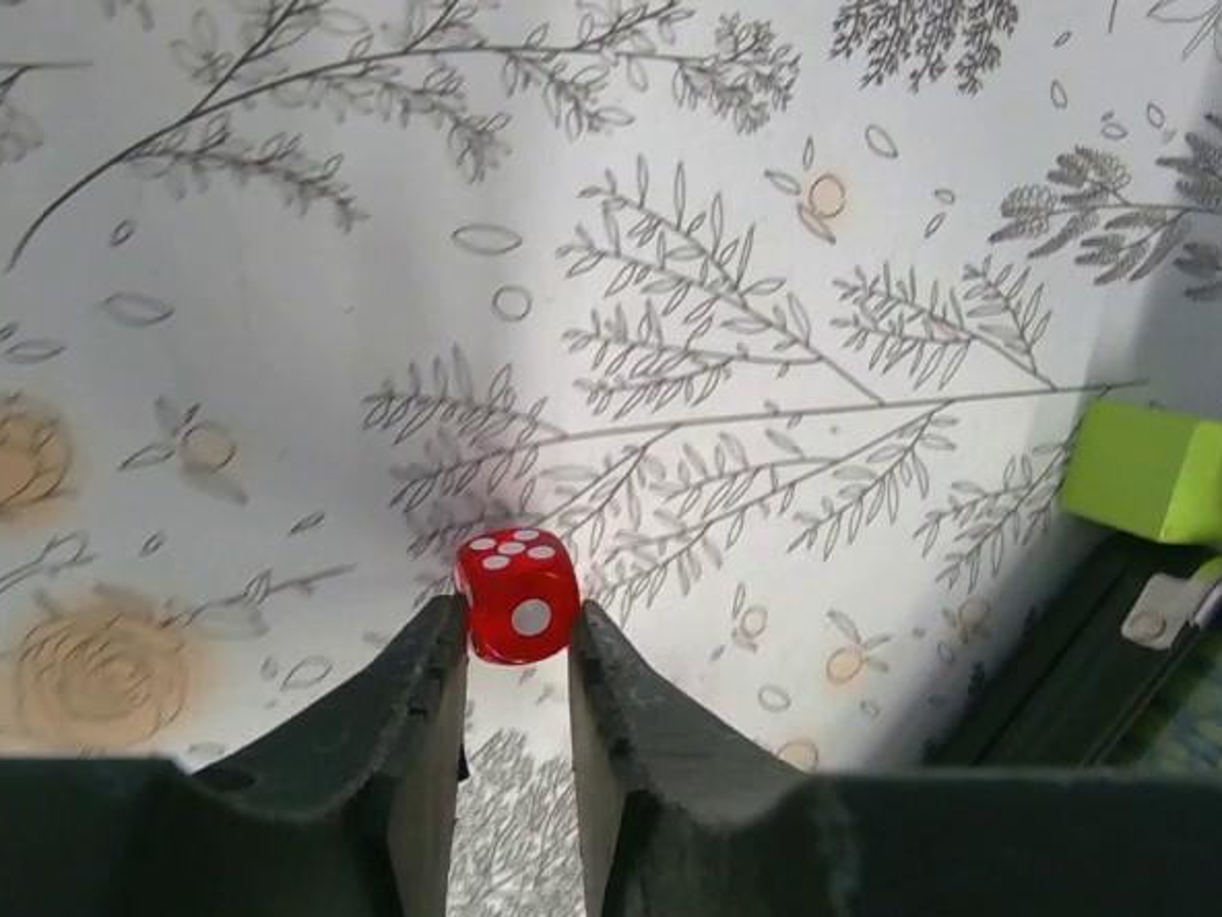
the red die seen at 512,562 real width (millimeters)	17
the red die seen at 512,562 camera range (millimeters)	143
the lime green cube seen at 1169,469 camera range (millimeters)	173
